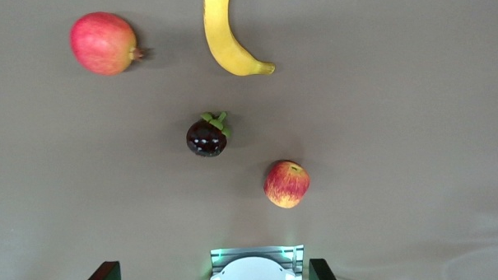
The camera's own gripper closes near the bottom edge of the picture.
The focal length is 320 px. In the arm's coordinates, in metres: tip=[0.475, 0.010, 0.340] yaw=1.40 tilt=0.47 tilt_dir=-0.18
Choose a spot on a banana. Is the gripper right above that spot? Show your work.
Banana: pixel (230, 54)
Where the gripper would land: (230, 69)
Gap right in the picture ≈ 0.001 m
Gap up in the picture ≈ 0.020 m
Picture right, in the arm's axes = (cos(yaw), sin(yaw)) = (cos(1.40), sin(1.40)) = (0.170, 0.985)
Picture up, in the arm's axes = (-sin(yaw), cos(yaw)) = (-0.985, 0.170)
Move = gap right × picture right + gap up × picture up = 0.001 × (0.170, 0.985) + 0.020 × (-0.985, 0.170) = (-0.020, 0.004) m
New position = tip + move = (0.475, 0.010) + (-0.020, 0.004) = (0.455, 0.014) m
Length of the move = √((-0.020)² + 0.004²) = 0.02040 m
Lined up (within 0.02 m)? 0.02040 ≥ 0.02, so no
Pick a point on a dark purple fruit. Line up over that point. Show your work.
Dark purple fruit: pixel (207, 134)
Where the gripper would land: (230, 69)
Gap right in the picture ≈ -0.035 m
Gap up in the picture ≈ -0.091 m
Picture right, in the arm's axes = (cos(yaw), sin(yaw)) = (cos(1.40), sin(1.40)) = (0.170, 0.985)
Picture up, in the arm's axes = (-sin(yaw), cos(yaw)) = (-0.985, 0.170)
Move = gap right × picture right + gap up × picture up = -0.035 × (0.170, 0.985) + (-0.091) × (-0.985, 0.170) = (0.084, -0.050) m
New position = tip + move = (0.475, 0.010) + (0.084, -0.050) = (0.559, -0.040) m
Length of the move = √(0.084² + (-0.050)²) = 0.098 m
Lined up already (within 0.02 m)? 0.098 ≥ 0.02, so no
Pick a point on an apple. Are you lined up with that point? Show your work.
Apple: pixel (286, 184)
Where the gripper would land: (230, 69)
Gap right in the picture ≈ 0.085 m
Gap up in the picture ≈ -0.177 m
Picture right, in the arm's axes = (cos(yaw), sin(yaw)) = (cos(1.40), sin(1.40)) = (0.170, 0.985)
Picture up, in the arm's axes = (-sin(yaw), cos(yaw)) = (-0.985, 0.170)
Move = gap right × picture right + gap up × picture up = 0.085 × (0.170, 0.985) + (-0.177) × (-0.985, 0.170) = (0.189, 0.054) m
New position = tip + move = (0.475, 0.010) + (0.189, 0.054) = (0.664, 0.064) m
Length of the move = √(0.189² + 0.054²) = 0.197 m
Lined up (within 0.02 m)? 0.197 ≥ 0.02, so no
